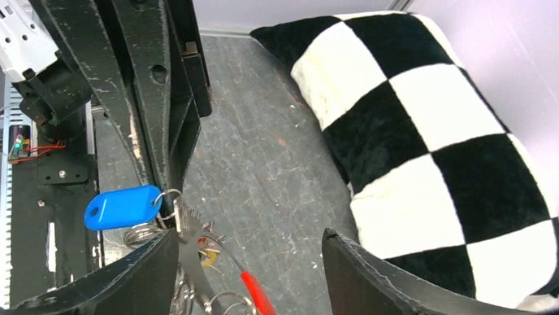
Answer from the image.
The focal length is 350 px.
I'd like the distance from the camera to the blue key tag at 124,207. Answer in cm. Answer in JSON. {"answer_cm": 17.3}
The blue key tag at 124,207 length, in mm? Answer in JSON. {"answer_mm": 42}
